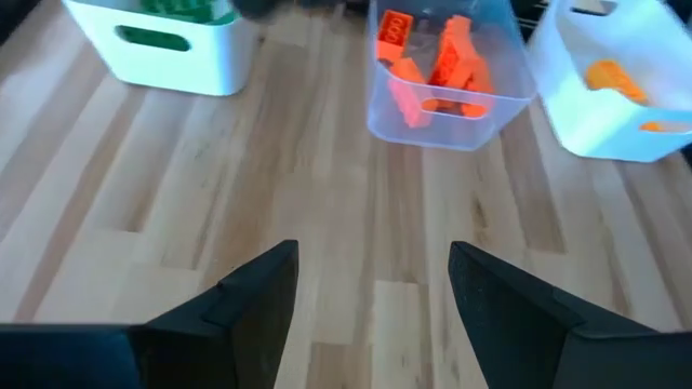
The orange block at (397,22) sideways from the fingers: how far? Right: 4.4 centimetres
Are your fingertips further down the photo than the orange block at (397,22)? Yes
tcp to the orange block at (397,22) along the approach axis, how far 34.1 centimetres
